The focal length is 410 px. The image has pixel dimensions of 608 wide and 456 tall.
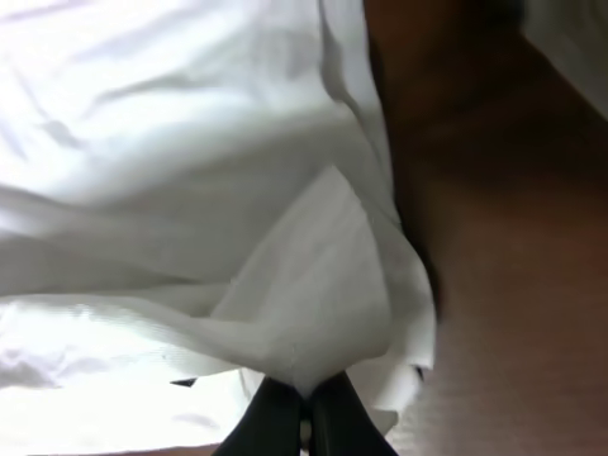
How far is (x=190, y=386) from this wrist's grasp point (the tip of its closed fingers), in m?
0.125

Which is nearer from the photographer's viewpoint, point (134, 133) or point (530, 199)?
point (530, 199)

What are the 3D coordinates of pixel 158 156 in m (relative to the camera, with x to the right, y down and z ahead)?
(-0.070, -0.035, 0.199)

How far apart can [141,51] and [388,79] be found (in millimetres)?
117

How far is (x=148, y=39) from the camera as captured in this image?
0.192m

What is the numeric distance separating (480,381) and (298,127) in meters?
0.133

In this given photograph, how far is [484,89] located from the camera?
0.159 meters

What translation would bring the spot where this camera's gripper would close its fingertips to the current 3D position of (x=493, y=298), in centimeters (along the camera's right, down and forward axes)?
(7.7, -0.6, 7.1)

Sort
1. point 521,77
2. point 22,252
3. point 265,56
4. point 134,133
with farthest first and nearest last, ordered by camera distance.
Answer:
point 22,252, point 134,133, point 265,56, point 521,77

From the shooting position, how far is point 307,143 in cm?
18.0

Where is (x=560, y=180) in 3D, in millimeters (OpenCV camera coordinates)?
(98, -18, 155)

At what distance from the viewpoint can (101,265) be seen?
0.704ft

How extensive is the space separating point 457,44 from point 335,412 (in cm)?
15.0

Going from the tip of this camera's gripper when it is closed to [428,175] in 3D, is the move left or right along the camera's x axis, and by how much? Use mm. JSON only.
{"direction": "right", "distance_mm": 51}

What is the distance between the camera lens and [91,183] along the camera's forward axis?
21.2 centimetres

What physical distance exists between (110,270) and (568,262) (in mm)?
210

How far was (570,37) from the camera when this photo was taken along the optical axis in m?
0.092

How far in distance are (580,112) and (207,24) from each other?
158 millimetres

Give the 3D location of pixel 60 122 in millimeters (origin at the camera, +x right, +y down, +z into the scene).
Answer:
(-125, -54, 211)

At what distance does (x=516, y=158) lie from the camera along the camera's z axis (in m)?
0.159

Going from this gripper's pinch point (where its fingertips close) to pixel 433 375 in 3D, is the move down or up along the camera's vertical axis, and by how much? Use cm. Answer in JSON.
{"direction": "down", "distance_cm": 2.9}

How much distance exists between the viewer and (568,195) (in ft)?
0.509

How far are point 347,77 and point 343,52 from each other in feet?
0.035

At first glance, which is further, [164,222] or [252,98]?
[164,222]

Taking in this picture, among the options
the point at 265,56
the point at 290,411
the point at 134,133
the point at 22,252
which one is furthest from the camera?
the point at 22,252

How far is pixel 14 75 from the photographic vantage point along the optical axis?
215mm

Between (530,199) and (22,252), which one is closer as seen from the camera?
(530,199)
